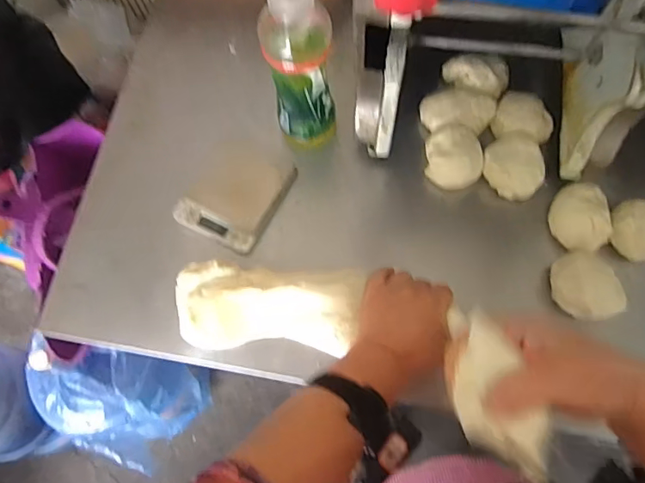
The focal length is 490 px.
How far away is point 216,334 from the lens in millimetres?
516

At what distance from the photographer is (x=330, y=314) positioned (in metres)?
0.50

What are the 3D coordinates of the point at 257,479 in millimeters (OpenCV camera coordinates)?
(-43, 157, 323)

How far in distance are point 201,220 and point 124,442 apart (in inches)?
28.50

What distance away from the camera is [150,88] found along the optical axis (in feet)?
2.17

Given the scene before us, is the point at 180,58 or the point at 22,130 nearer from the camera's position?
the point at 180,58

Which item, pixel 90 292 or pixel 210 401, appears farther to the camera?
pixel 210 401

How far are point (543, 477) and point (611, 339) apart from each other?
0.42 metres

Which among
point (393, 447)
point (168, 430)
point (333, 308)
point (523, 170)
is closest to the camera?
point (393, 447)

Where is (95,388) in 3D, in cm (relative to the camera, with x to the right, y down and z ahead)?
(-42.7, 27.6, 92.7)

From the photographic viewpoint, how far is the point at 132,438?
3.547 ft

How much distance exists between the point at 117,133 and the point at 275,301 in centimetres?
32.1

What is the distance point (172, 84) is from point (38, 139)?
0.943 feet

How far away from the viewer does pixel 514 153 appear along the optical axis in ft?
1.80

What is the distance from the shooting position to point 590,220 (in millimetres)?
529

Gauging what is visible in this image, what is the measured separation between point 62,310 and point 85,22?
604 millimetres

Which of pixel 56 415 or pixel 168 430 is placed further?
pixel 168 430

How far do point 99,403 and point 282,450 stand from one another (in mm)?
710

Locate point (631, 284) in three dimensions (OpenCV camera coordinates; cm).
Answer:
(40.3, 5.7, 63.4)

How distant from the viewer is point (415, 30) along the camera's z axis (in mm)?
505

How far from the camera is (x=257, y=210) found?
22.79 inches

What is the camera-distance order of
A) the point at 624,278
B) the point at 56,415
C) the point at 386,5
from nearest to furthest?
the point at 386,5
the point at 624,278
the point at 56,415

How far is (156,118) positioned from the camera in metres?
0.65
